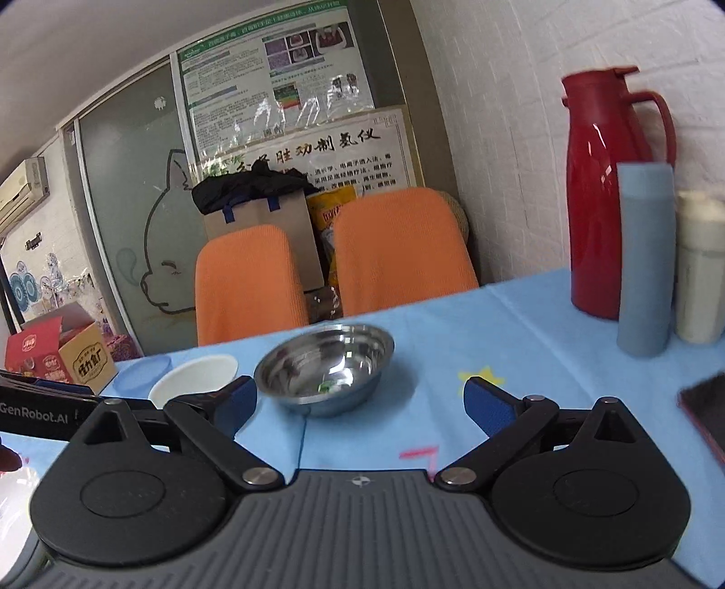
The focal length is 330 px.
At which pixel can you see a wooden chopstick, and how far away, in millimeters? Not found.
How much depth separates the white bowl at (194, 378) from pixel (308, 101)? Report lengths in millimeters. 838 millimetres.
